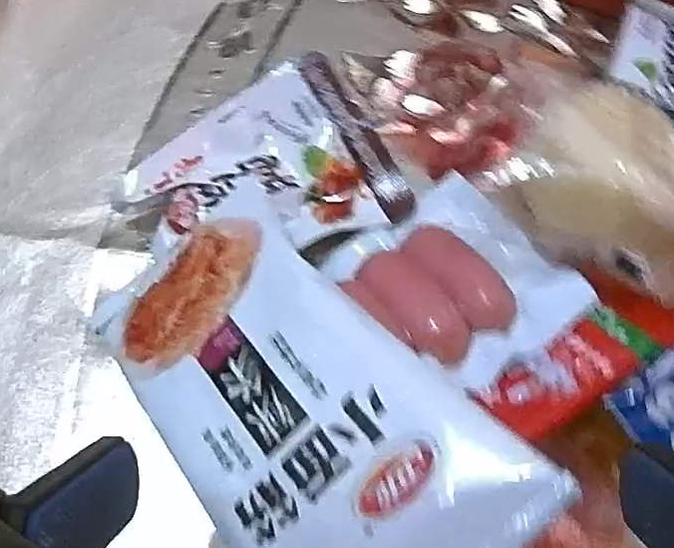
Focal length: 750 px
Find the depth of the sausage packet @ [435, 294]. No need to be exact.
Answer: around 21cm
Find which of the white noodle packet @ [335, 429] and point [542, 380] lies farther from the camera.
Answer: point [542, 380]
Depth to point [420, 398], please. No need to be exact.
Answer: around 16cm
At what distance from the camera does point [582, 94] appear? No need to be exact.
Answer: around 22cm
which of point [464, 437] and point [618, 133] does the camera see from farther away
Answer: point [618, 133]
Give me the range from the camera to point [153, 277]. No need to be exact.
Answer: around 21cm
Given 9.1cm, is point [514, 296] nearer the camera than that?
Answer: no
